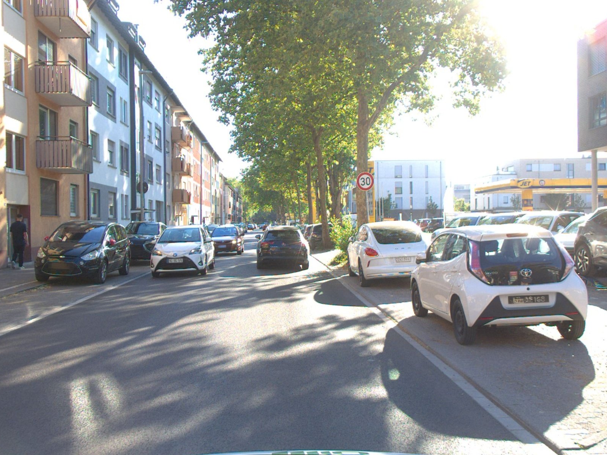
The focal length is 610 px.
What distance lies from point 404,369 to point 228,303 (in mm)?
6002

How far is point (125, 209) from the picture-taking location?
37609 mm

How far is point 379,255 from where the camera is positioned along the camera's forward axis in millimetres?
14367

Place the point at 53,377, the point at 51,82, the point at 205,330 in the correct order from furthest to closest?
the point at 51,82
the point at 205,330
the point at 53,377

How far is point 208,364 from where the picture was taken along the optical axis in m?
7.12

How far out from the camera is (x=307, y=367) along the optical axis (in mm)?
6986

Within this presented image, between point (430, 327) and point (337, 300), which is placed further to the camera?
point (337, 300)

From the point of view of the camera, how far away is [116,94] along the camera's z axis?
3575cm

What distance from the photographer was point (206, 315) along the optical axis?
1081 centimetres

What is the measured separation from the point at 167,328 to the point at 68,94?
1699 centimetres

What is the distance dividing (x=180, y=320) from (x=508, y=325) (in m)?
5.38

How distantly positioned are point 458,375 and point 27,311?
29.5 feet

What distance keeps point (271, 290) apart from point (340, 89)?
6265 millimetres

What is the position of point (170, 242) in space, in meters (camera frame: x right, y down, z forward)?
(-4.25, 0.47, 19.51)

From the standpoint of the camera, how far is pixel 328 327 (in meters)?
9.88

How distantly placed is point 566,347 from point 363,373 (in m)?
2.85

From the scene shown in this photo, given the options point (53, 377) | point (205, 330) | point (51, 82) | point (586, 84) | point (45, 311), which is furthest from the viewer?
point (586, 84)

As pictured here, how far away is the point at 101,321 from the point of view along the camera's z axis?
1064 cm

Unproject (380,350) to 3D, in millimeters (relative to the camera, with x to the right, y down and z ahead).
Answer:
(990, 1516, 7932)

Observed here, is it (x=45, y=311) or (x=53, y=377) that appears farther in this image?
(x=45, y=311)

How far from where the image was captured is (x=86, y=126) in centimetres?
2961

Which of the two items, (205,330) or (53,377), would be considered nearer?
(53,377)

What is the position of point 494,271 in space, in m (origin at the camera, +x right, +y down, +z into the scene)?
(2.40, 0.53, 7.79)
